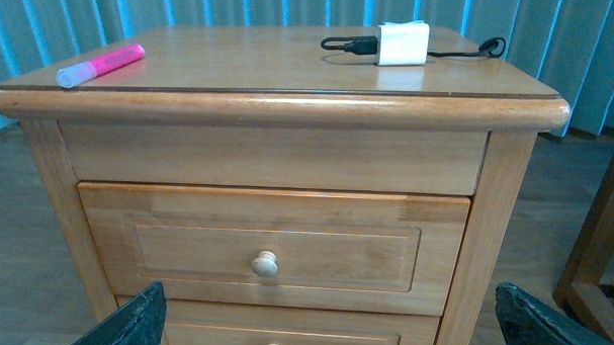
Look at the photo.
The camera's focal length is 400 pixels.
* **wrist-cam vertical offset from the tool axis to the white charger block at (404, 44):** 1 centimeter up
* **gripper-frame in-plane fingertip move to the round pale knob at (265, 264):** 3 centimeters to the left / 18 centimeters down
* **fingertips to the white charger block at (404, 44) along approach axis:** 32 centimeters
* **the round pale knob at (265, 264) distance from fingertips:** 30 centimeters
